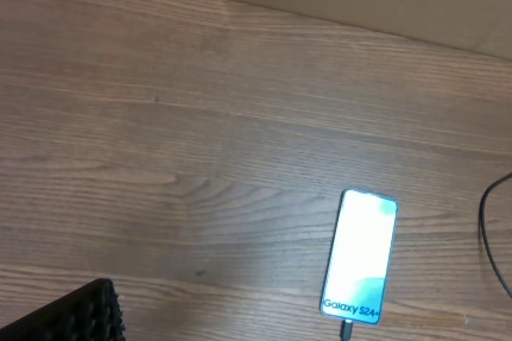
Query: Planning a pinch grasp: is the phone at (362,241) narrower than the 0.2 m finger gap?
Options: No | Yes
Result: Yes
Query: What is the longest dimension of the phone at (362,241)?
Options: 0.343 m | 0.158 m | 0.072 m
Result: 0.158 m
Query: Report the depth value at the phone at (362,241).
Options: 0.491 m | 0.958 m | 1.868 m
Result: 0.491 m
